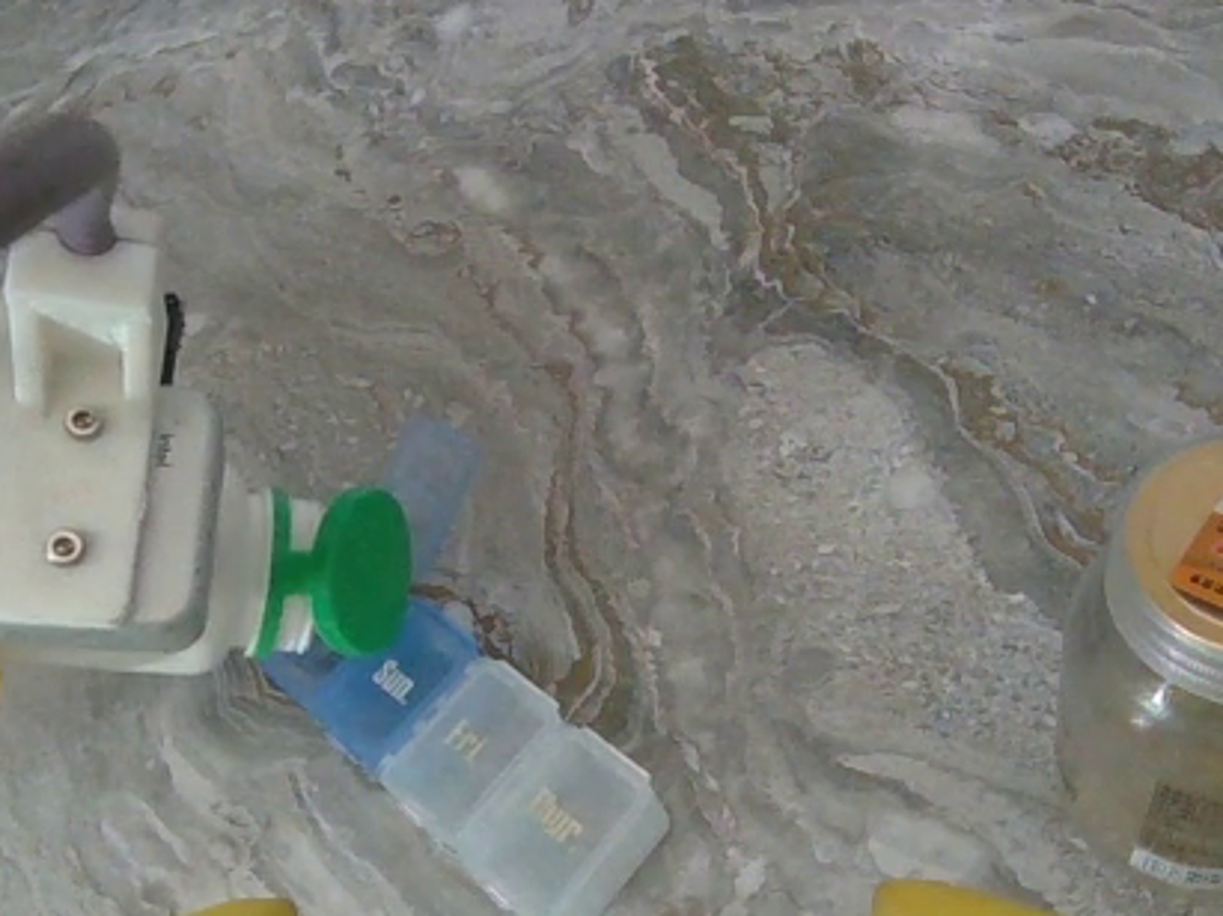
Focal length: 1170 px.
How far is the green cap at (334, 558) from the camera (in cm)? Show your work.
Real span ≈ 3.3 cm
Edges: (334, 501), (334, 649)
Span in the image = 649 - 501 = 148 px
Depth = focal length · real span / span in the image = 1170 · 3.3 / 148 = 26.1 cm
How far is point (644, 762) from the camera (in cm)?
27.6
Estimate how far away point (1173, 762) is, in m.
0.181
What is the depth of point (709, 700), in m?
0.280
